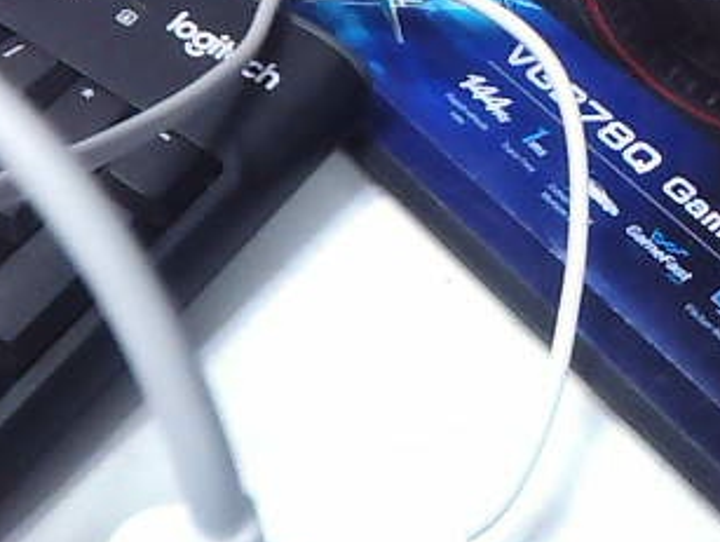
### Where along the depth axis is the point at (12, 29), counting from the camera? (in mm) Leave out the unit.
223

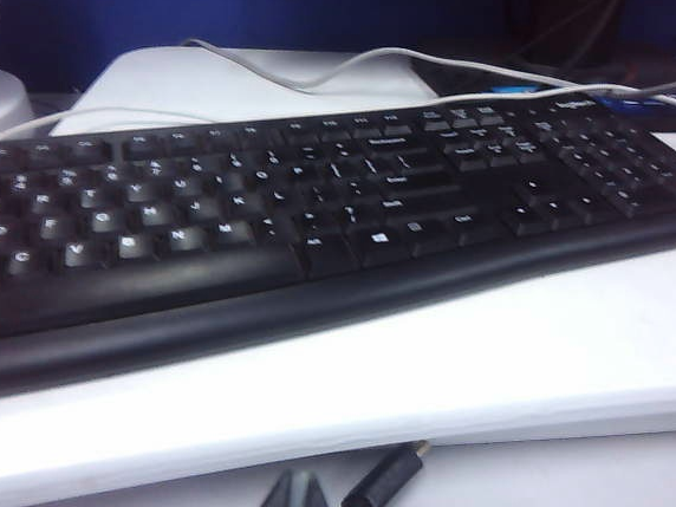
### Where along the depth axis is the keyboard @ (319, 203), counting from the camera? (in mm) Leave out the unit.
246

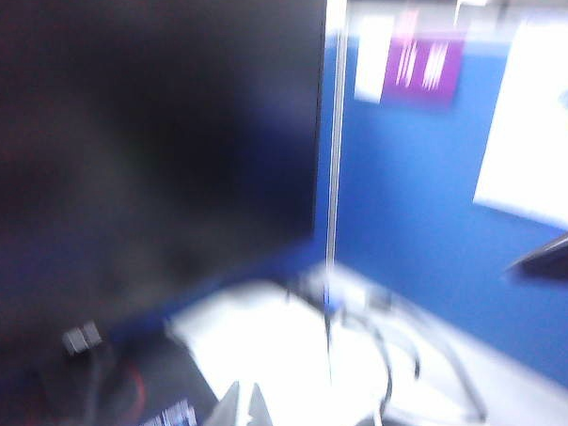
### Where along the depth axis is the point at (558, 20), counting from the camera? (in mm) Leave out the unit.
480

